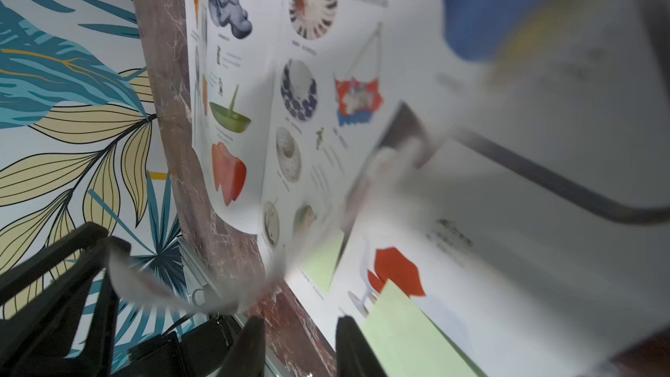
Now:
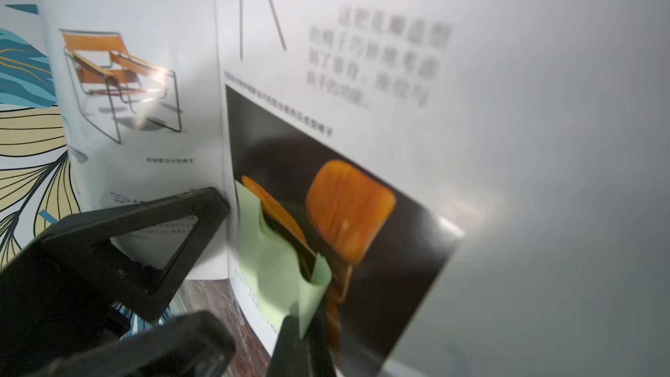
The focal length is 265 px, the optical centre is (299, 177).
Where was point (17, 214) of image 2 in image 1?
[71, 190]
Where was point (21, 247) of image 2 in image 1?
[73, 221]
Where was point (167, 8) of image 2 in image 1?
[241, 46]
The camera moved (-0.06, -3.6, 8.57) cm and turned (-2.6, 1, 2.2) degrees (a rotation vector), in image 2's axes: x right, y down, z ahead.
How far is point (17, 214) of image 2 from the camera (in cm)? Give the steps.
In image 1: (71, 190)
Lens distortion: small
Without the rotation = (71, 190) rotated by (2.6, -1, -2.2) degrees = (64, 187)
Disparity in x = 64 − 17 = 47 px
Pixels from centre = 64 − 299 = -235 px
Depth = (focal length × move right − pixels from centre × move ahead) / disparity = (265 × (-0.06) − (-235) × 8.57) / 47 = (-15.9 − (-2013.95)) / 47 = 1998.05 / 47 = 42.5 cm
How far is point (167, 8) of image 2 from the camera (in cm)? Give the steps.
In image 1: (241, 46)
Lens distortion: small, but non-square pixels can throw off triangulation
Depth by eye ≈ 9.1 cm
